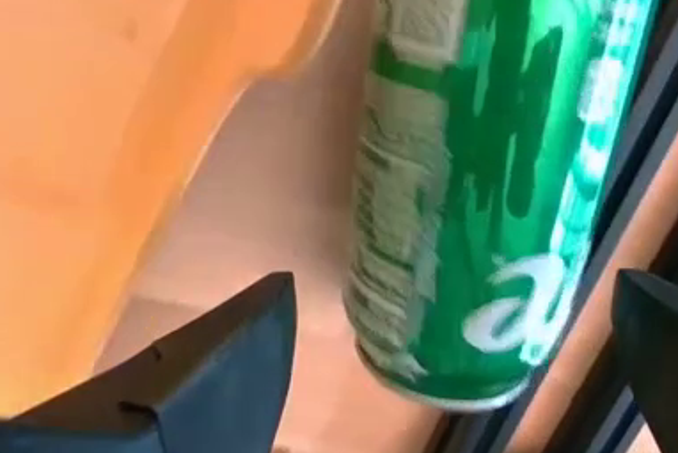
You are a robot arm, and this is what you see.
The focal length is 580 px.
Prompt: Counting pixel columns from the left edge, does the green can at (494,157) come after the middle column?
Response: yes

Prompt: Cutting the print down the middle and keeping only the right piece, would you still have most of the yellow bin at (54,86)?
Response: no

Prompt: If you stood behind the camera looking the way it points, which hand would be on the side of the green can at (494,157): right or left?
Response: right

